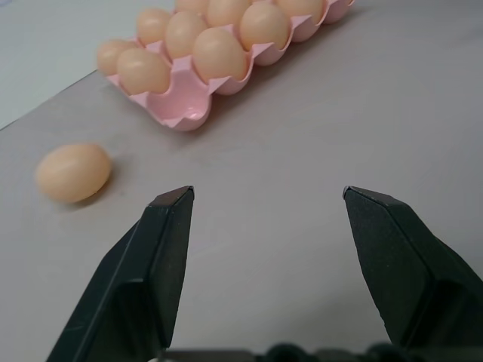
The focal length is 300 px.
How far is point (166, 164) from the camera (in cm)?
22.0
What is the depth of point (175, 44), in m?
0.24
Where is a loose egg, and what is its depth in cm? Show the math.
Pixel: (73, 173)
Edge pixels: (60, 147), (88, 197)
Size in the image = sqrt((88 - 60)**2 + (197 - 147)**2) = 57 px
Actual size ~ 3.9 cm
Distance = focal length * actual size / size in the image = 300 * 3.9 / 57 = 20.5 cm
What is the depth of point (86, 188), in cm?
20.0
